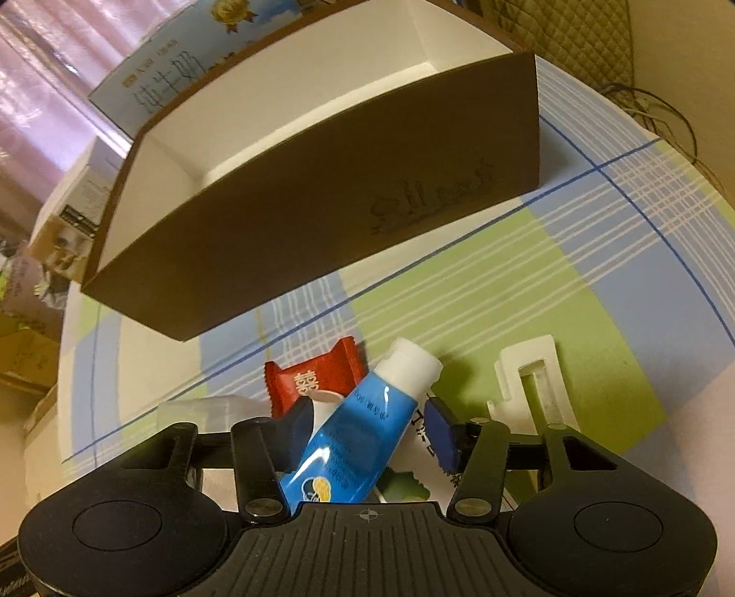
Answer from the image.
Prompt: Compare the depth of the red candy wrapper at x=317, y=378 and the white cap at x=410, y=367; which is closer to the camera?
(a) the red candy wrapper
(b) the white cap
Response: b

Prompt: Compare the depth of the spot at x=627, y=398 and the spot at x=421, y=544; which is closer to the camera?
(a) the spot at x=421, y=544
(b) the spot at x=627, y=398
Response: a

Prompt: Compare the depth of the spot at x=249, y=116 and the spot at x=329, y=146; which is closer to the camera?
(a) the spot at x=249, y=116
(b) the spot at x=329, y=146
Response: b

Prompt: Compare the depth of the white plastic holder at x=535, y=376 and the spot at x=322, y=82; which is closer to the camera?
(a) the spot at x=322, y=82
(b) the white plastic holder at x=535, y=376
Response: b

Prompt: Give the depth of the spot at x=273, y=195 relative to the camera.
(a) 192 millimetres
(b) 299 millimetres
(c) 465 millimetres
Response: a

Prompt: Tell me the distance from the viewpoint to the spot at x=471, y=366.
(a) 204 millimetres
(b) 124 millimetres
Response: a

